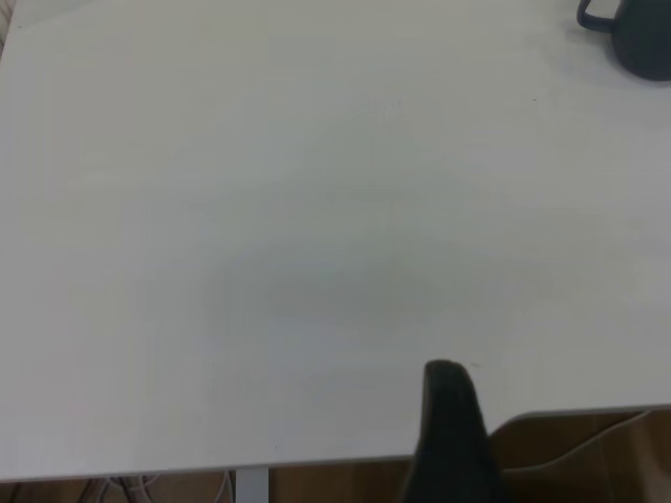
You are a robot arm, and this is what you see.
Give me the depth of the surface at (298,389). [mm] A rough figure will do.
~479 millimetres
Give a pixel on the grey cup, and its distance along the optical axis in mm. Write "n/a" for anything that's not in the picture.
(640,37), 541 millimetres
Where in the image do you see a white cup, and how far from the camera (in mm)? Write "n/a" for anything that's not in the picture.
n/a
